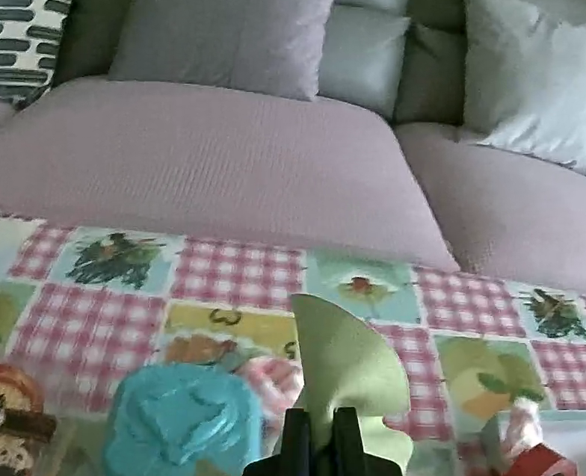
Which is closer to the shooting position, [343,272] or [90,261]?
[90,261]

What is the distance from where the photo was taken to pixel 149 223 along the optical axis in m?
0.500

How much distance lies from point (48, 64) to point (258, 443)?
3.082 ft

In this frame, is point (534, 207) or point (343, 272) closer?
point (343, 272)

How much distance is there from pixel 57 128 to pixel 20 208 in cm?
22.6

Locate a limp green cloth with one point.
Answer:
(353, 365)

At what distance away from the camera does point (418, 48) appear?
97.6 cm

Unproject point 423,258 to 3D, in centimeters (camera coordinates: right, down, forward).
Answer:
(15.9, 2.4, 54.7)

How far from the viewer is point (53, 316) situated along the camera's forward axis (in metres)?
0.358

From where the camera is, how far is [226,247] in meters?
0.469

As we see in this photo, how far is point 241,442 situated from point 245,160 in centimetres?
47.7

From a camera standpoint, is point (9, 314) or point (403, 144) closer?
point (9, 314)

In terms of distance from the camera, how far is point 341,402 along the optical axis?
11.6 cm

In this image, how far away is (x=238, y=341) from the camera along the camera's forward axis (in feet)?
1.235

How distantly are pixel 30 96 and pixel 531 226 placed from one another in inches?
38.61

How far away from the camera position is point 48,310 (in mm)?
362

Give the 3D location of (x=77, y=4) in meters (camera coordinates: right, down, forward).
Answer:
(-0.498, -0.559, 0.889)

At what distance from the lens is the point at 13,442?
8.21 inches
